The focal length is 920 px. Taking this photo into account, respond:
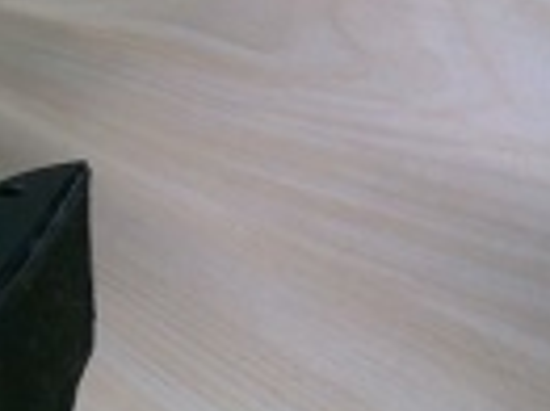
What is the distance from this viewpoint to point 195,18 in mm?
263

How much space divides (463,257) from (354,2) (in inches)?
3.06

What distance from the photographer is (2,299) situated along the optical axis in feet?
0.244

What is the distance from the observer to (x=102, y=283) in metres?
0.244

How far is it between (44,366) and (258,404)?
0.398 ft

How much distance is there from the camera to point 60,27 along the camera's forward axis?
0.990 ft

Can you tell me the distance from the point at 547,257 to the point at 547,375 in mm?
22

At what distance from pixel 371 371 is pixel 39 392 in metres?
0.114

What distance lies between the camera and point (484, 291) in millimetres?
180

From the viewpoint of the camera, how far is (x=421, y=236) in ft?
0.633

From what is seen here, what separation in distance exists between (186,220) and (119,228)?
0.078 ft

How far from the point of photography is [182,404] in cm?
21.4

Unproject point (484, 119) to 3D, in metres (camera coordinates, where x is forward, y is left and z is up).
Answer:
(0.194, -0.045, 0.018)

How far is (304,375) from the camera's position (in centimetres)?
19.7

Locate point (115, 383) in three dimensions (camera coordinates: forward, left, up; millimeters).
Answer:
(228, 39, -44)

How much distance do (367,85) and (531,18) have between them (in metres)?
0.041

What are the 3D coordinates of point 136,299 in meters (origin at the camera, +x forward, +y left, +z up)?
(0.234, 0.035, -0.024)

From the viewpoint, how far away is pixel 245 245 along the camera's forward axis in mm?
220
